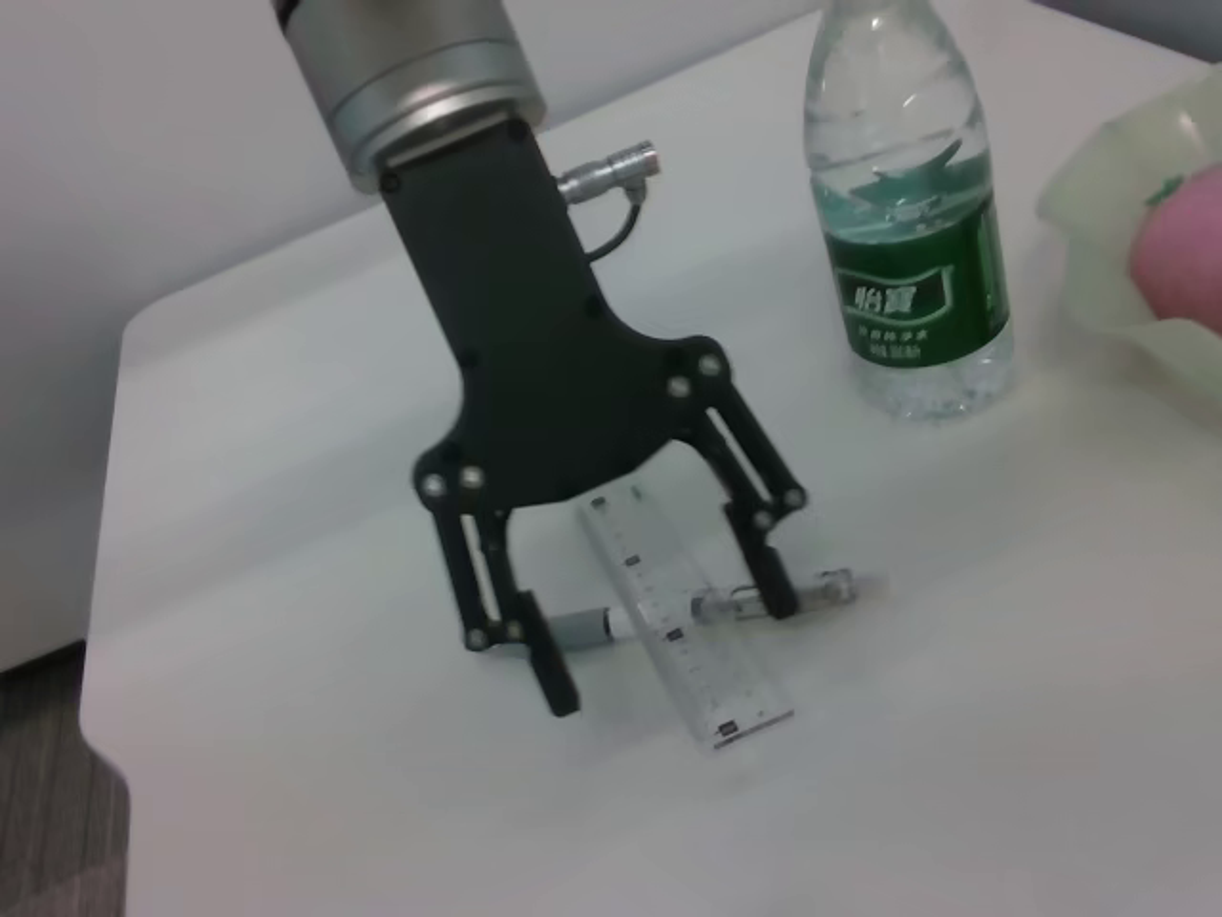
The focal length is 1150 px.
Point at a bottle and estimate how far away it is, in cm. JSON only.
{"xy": [909, 237], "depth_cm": 38.3}
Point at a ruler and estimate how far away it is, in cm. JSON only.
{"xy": [686, 646], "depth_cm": 38.7}
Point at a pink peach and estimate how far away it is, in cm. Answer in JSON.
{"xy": [1186, 258], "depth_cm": 39.6}
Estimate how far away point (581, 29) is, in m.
0.782
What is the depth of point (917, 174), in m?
0.373
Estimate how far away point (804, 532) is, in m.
0.414
